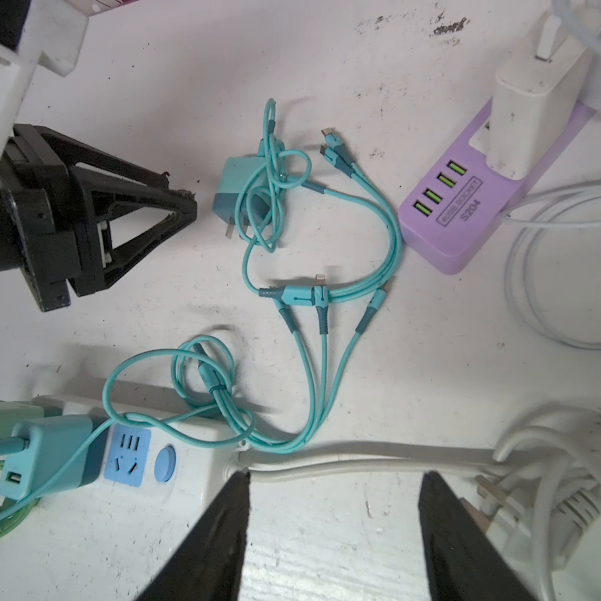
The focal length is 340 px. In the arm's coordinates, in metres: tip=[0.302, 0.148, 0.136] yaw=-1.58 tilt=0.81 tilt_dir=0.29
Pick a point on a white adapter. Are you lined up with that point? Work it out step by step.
White adapter: at (527, 104)
Going straight down, the gripper lands at: (392, 443)
Gap right in the image ≈ 0.078 m
Gap up in the image ≈ 0.139 m
Image right, in the arm's axes = (cos(yaw), sin(yaw)) = (cos(-1.58), sin(-1.58)) = (-0.009, -1.000)
Image up, in the arm's axes = (-sin(yaw), cos(yaw)) = (1.000, -0.009)
Move = gap right × image right + gap up × image up = 0.078 × (-0.009, -1.000) + 0.139 × (1.000, -0.009) = (0.138, -0.079) m
Goal = tip + move = (0.302, 0.148) + (0.138, -0.079) = (0.440, 0.069) m
Length of the move = √(0.138² + (-0.079)²) = 0.159 m
Lined up (within 0.02 m)? 0.159 ≥ 0.02, so no
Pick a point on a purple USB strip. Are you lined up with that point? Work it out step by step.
Purple USB strip: at (480, 207)
Going straight down, the gripper lands at: (392, 443)
Gap right in the image ≈ 0.062 m
Gap up in the image ≈ 0.125 m
Image right, in the arm's axes = (cos(yaw), sin(yaw)) = (cos(-1.58), sin(-1.58)) = (-0.009, -1.000)
Image up, in the arm's axes = (-sin(yaw), cos(yaw)) = (1.000, -0.009)
Move = gap right × image right + gap up × image up = 0.062 × (-0.009, -1.000) + 0.125 × (1.000, -0.009) = (0.124, -0.063) m
Goal = tip + move = (0.302, 0.148) + (0.124, -0.063) = (0.426, 0.085) m
Length of the move = √(0.124² + (-0.063)²) = 0.139 m
Lined up (within 0.02 m)? 0.139 ≥ 0.02, so no
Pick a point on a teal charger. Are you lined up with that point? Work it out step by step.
Teal charger: at (53, 457)
Going straight down, the gripper lands at: (392, 443)
Gap right in the image ≈ -0.197 m
Gap up in the image ≈ -0.007 m
Image right, in the arm's axes = (cos(yaw), sin(yaw)) = (cos(-1.58), sin(-1.58)) = (-0.009, -1.000)
Image up, in the arm's axes = (-sin(yaw), cos(yaw)) = (1.000, -0.009)
Move = gap right × image right + gap up × image up = -0.197 × (-0.009, -1.000) + (-0.007) × (1.000, -0.009) = (-0.005, 0.197) m
Goal = tip + move = (0.302, 0.148) + (-0.005, 0.197) = (0.297, 0.345) m
Length of the move = √((-0.005)² + 0.197²) = 0.197 m
Lined up (within 0.02 m)? 0.197 ≥ 0.02, so no
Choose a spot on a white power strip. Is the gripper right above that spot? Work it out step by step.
White power strip: at (188, 469)
Going straight down, the gripper lands at: (392, 443)
Gap right in the image ≈ -0.125 m
Gap up in the image ≈ -0.015 m
Image right, in the arm's axes = (cos(yaw), sin(yaw)) = (cos(-1.58), sin(-1.58)) = (-0.009, -1.000)
Image up, in the arm's axes = (-sin(yaw), cos(yaw)) = (1.000, -0.009)
Move = gap right × image right + gap up × image up = -0.125 × (-0.009, -1.000) + (-0.015) × (1.000, -0.009) = (-0.014, 0.125) m
Goal = tip + move = (0.302, 0.148) + (-0.014, 0.125) = (0.288, 0.273) m
Length of the move = √((-0.014)² + 0.125²) = 0.126 m
Lined up (within 0.02 m)? 0.126 ≥ 0.02, so no
